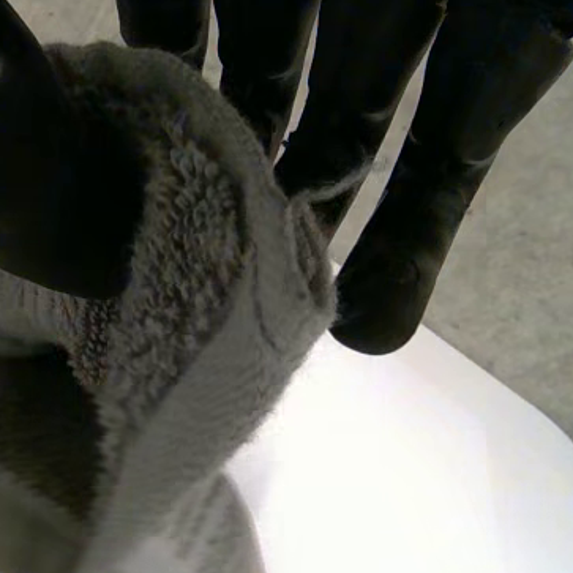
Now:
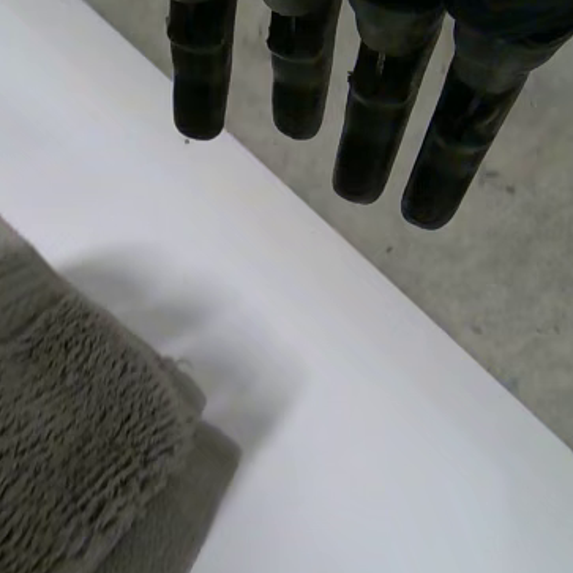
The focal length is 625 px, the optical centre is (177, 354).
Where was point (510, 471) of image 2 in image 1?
[489, 427]
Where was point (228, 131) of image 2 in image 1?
hidden
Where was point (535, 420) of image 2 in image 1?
[511, 392]
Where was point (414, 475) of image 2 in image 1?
[416, 430]
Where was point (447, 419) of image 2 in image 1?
[437, 393]
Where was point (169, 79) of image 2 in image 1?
hidden
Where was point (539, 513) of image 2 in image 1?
[513, 455]
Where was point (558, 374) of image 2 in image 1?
[523, 353]
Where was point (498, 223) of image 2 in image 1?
[460, 240]
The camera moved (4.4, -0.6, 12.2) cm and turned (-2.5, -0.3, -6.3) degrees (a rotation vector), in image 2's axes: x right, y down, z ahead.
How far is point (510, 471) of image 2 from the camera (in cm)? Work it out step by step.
Match in image 1: (489, 427)
Lens distortion: small
With the camera's turn undone = (489, 427) rotated by (2.5, 0.3, 6.3) degrees = (483, 434)
Shift in y = 434 - 471 = -37 px
Pixels from centre = 434 - 354 = 80 px
Depth = (focal length * move down - pixels from centre * move ahead) / shift = (625 * (-0.6) - 80 * 12.2) / (-37) = (-375 - 976) / (-37) = -1351 / (-37) = 36.5 cm
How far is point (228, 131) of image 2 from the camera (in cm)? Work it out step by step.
Match in image 1: hidden, so can't triangulate
Depth by eye ~ 53.3 cm
